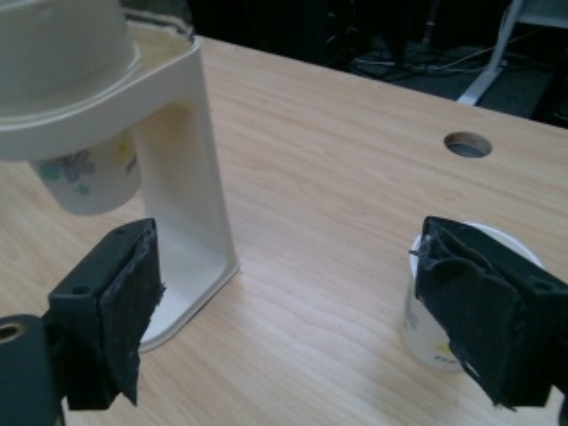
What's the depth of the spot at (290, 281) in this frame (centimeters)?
31.8 cm.
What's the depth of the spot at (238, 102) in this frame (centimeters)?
52.2 cm.
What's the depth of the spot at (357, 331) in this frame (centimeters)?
28.7 cm.
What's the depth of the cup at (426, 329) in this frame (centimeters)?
24.5 cm.
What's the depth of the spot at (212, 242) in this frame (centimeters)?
30.0 cm.
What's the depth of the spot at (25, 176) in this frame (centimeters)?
42.2 cm.
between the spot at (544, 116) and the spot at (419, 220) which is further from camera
The spot at (544, 116).
